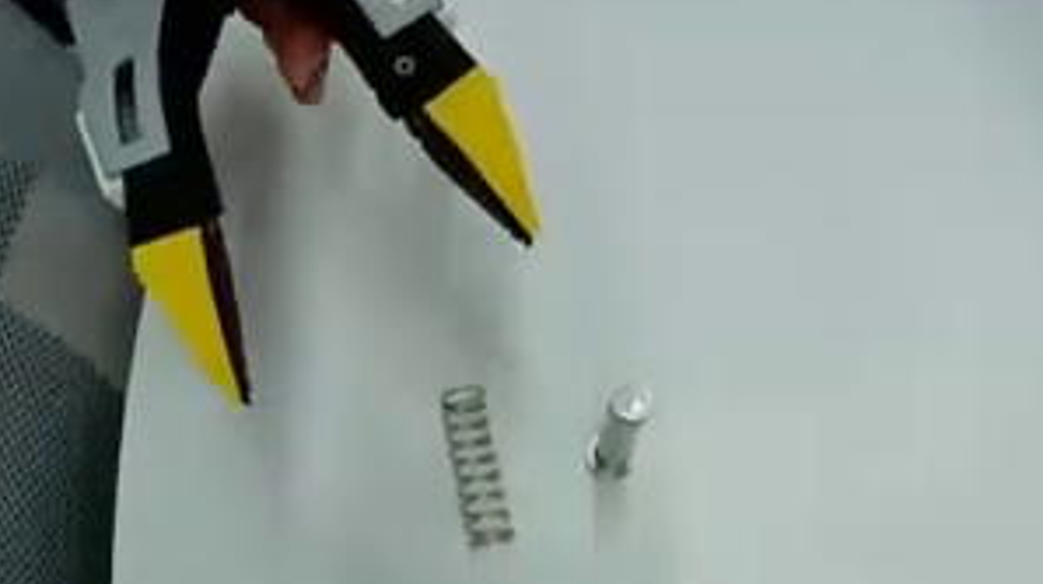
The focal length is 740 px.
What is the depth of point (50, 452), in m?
0.224
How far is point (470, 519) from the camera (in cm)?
23.6
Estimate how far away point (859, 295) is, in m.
0.284
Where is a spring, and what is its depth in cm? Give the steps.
Location: (477, 473)
Opposite edges: (459, 386), (492, 544)
Span in pixels = sqrt((492 - 459)^2 + (544 - 386)^2) = 161 px
Real span: about 5.5 cm
Depth = focal length * real span / span in pixels = 740 * 5.5 / 161 = 25.3 cm
